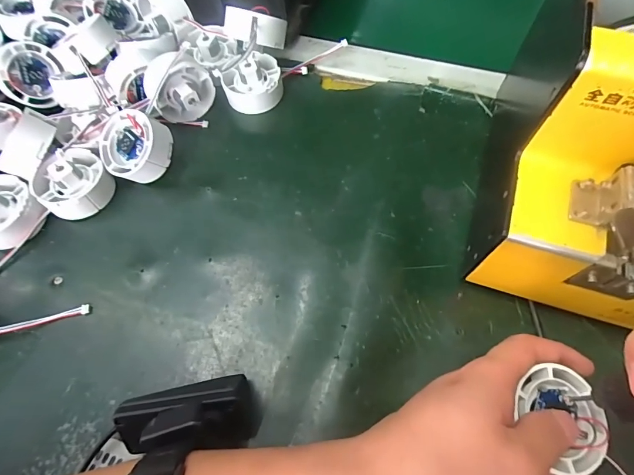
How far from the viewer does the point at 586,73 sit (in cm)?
16.7

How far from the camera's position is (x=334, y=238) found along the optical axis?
28.6 cm

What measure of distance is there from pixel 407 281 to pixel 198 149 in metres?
0.215

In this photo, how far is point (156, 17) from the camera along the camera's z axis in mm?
354

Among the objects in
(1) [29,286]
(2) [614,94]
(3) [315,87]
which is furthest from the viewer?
(3) [315,87]

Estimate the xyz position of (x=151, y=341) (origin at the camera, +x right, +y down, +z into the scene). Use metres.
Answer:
(-0.114, 0.072, 0.259)

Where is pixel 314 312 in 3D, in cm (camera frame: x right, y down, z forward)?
(-0.2, 5.2, 26.1)

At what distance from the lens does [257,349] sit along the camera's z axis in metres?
0.256

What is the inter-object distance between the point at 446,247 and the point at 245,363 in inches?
6.63

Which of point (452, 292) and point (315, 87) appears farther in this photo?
point (315, 87)

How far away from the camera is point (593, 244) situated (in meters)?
0.196

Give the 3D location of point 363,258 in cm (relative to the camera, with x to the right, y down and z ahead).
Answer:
(3.4, 1.5, 27.6)

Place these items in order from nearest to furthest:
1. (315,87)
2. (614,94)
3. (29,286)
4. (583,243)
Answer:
(614,94)
(583,243)
(29,286)
(315,87)

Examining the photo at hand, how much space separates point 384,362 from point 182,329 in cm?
13.9

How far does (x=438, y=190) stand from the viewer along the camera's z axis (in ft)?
0.992

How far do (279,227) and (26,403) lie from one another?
203mm

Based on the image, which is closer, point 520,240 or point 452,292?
point 520,240

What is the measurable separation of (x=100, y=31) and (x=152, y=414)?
0.311 metres

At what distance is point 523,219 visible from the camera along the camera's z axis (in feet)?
0.666

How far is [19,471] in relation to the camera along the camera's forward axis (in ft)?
0.742

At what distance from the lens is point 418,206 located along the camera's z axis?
295mm

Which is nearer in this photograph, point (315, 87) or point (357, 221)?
point (357, 221)

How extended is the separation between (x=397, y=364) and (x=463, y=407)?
0.265ft
